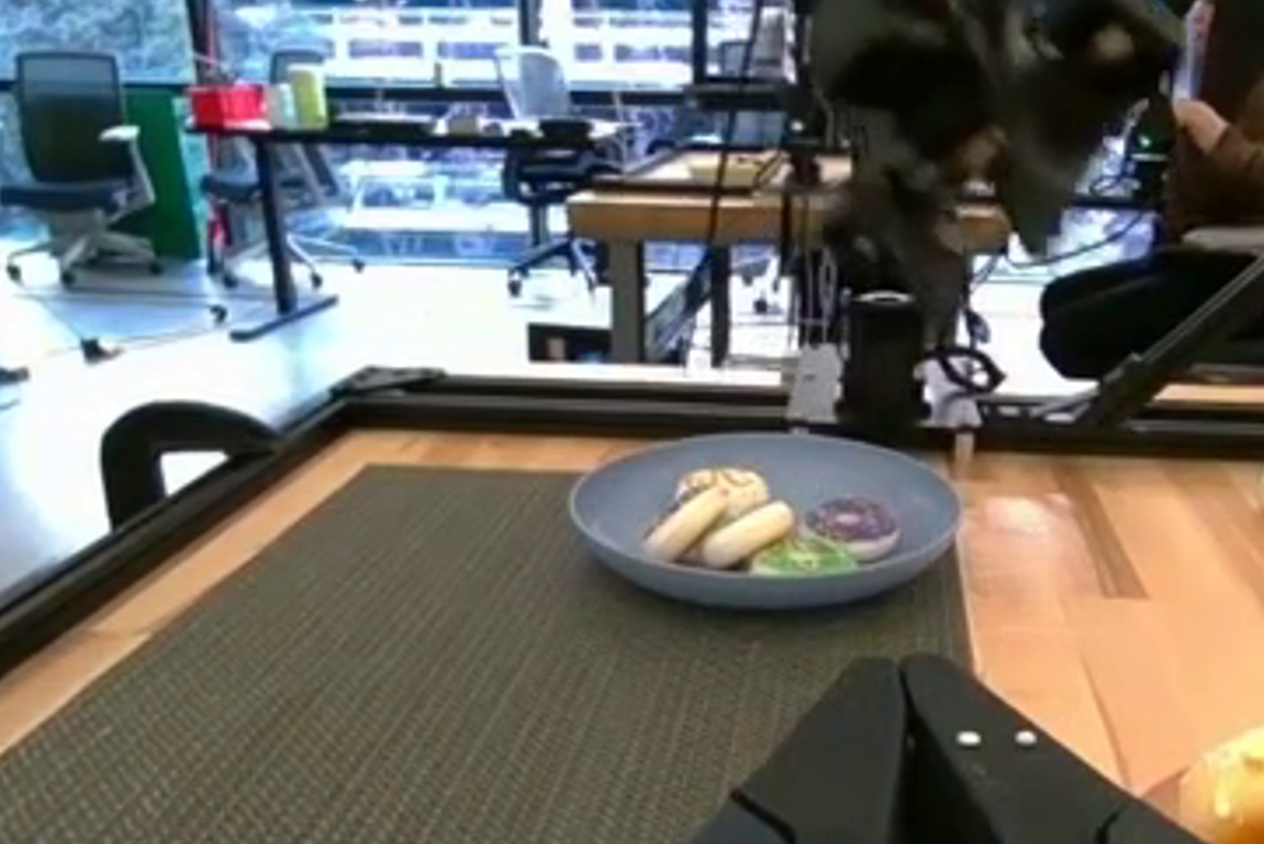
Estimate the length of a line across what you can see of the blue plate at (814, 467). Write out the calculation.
Real size ≈ 19.6 cm
Edges: (572, 521), (957, 521)
Size in the image = 957 - 572 = 385 px
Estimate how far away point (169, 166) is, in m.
4.550
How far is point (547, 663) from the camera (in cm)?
47.9
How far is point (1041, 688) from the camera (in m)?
0.472
